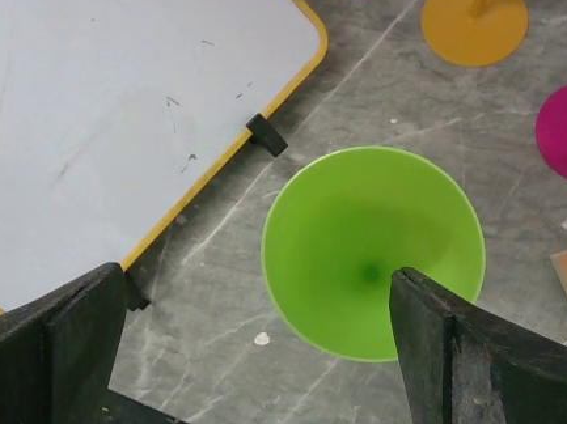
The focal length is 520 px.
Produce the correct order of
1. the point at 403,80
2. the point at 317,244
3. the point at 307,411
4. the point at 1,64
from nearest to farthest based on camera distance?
the point at 317,244
the point at 1,64
the point at 307,411
the point at 403,80

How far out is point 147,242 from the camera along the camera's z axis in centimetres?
35.7

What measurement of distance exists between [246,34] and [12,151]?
0.17m

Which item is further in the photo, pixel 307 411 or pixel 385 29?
pixel 385 29

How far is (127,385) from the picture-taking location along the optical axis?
0.37 m

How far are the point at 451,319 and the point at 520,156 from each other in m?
0.29

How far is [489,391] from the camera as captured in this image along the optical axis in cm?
8.4

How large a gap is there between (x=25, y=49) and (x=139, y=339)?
0.688 feet

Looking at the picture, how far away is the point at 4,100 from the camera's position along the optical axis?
317 mm

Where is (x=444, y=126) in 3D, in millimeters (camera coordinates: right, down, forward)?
(114, -61, 365)

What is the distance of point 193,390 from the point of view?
0.36 m

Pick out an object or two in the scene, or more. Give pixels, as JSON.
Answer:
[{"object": "green glass", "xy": [372, 250]}]

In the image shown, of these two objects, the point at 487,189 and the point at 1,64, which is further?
the point at 487,189

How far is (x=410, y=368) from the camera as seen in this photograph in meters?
0.13

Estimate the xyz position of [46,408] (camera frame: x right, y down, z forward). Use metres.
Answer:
(-0.043, 0.036, 0.092)

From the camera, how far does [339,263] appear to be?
27.3 cm

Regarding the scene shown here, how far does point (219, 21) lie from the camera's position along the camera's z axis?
13.42 inches

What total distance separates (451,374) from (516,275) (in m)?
0.27
